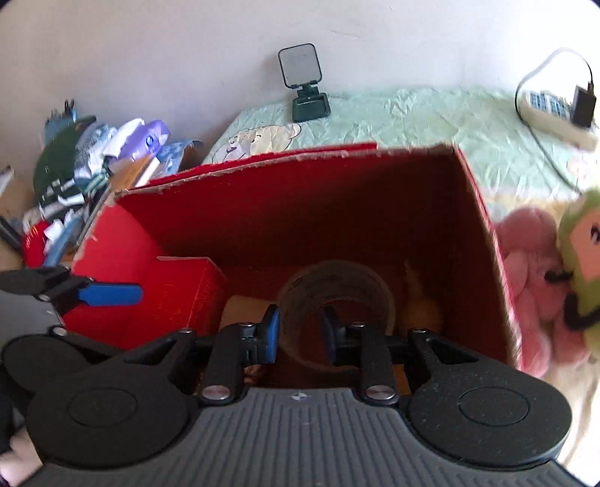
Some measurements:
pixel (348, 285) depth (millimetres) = 216
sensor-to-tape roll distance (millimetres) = 232
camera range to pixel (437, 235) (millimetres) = 200
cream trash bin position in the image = not visible
